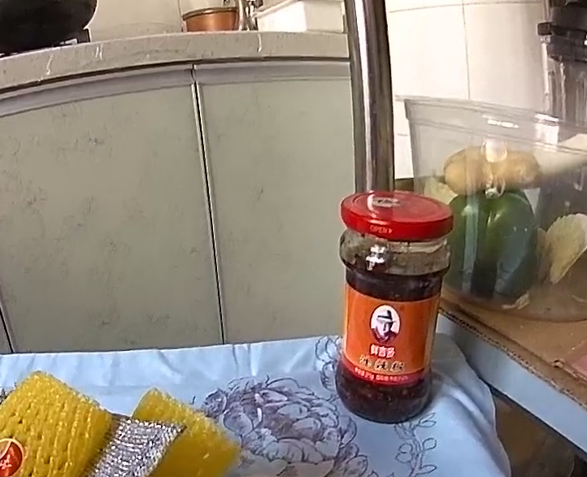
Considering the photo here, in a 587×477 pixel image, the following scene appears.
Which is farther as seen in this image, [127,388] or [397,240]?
[127,388]

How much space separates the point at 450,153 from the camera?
39.2 centimetres

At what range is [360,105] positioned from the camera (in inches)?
17.73

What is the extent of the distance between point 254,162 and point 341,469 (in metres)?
0.712

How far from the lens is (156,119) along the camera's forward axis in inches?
31.71

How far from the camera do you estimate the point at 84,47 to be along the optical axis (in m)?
0.705

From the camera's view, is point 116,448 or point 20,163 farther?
point 20,163

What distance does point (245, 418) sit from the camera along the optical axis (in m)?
0.309

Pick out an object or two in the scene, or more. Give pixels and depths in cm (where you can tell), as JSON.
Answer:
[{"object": "clear bowl", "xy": [522, 210]}, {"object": "chili sauce jar", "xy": [392, 308], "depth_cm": 28.0}, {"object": "yellow netting", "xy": [38, 462], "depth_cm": 15.3}]

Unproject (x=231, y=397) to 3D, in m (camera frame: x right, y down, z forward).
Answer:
(-0.041, 0.107, 0.324)

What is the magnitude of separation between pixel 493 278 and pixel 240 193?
60.6 centimetres

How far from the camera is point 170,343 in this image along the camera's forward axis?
0.909 meters

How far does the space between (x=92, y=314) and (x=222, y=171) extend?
1.120 feet

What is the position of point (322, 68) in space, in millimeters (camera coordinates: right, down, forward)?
(67, -334, 947)

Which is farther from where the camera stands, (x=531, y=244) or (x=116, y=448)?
(x=531, y=244)

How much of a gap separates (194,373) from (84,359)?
9.3 cm

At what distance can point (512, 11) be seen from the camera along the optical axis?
2.247ft

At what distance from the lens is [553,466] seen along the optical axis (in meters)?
0.538
